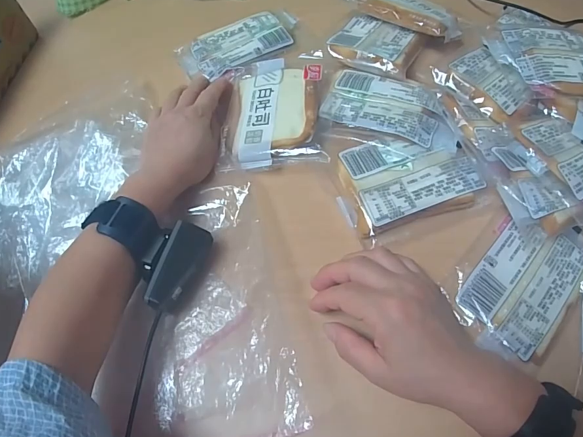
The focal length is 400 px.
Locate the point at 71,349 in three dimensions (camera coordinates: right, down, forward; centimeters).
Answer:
(-14.3, 8.2, 22.3)

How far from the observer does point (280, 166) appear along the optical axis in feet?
1.156

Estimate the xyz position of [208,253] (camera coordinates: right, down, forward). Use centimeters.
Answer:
(-6.7, 2.7, 31.8)

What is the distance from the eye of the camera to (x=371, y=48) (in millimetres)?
369

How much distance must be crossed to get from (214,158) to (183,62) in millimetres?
161

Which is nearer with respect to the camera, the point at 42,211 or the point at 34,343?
the point at 34,343

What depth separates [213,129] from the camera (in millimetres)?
362

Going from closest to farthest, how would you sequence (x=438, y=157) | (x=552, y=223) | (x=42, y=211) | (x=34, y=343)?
(x=34, y=343) < (x=552, y=223) < (x=438, y=157) < (x=42, y=211)

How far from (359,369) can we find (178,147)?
0.750ft

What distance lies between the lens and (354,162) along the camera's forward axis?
0.330m

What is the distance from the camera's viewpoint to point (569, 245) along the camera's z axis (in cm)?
27.0

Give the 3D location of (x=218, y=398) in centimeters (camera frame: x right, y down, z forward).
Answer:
(-4.9, 12.2, 25.1)

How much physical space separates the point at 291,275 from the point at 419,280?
0.100 meters

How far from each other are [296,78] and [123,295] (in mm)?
252

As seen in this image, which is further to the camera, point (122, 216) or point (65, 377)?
point (122, 216)

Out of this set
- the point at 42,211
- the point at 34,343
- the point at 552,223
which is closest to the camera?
the point at 34,343

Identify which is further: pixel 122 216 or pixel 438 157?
pixel 438 157

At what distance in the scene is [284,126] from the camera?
34.8 cm

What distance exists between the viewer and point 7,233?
0.340m

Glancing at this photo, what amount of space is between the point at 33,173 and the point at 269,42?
293 millimetres

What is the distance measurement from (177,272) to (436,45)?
354mm

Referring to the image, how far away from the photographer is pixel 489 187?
1.022 feet

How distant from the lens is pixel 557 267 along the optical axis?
265 millimetres
